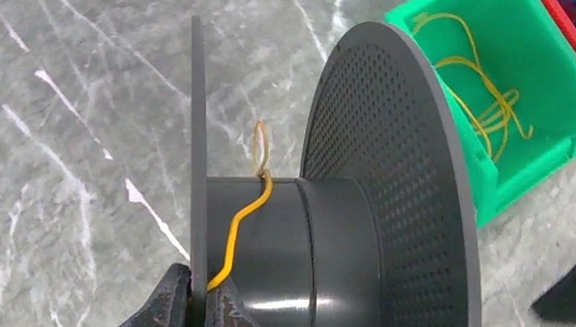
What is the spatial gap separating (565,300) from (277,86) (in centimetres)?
27.7

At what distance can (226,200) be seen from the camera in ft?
0.58

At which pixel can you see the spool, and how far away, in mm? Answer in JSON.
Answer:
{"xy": [348, 250], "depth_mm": 180}

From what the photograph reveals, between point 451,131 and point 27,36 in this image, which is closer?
point 451,131

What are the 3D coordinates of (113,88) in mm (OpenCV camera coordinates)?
(-143, -61, 431)

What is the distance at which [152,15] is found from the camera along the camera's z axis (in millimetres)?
452

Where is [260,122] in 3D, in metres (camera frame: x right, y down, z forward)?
(-0.025, -0.034, 0.455)

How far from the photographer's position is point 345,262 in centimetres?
17.9

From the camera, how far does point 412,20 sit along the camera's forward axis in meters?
0.45

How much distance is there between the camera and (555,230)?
0.50 meters

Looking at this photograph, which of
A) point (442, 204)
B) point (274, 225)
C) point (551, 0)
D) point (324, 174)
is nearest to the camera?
point (442, 204)

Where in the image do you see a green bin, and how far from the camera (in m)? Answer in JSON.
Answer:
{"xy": [509, 100], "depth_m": 0.509}

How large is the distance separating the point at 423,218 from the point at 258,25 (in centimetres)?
35.2

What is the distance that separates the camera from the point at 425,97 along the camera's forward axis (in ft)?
0.51

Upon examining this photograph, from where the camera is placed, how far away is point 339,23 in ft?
1.62

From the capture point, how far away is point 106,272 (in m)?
0.40

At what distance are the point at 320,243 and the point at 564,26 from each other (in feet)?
1.18

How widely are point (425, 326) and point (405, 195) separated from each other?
3.8cm

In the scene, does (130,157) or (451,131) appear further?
(130,157)
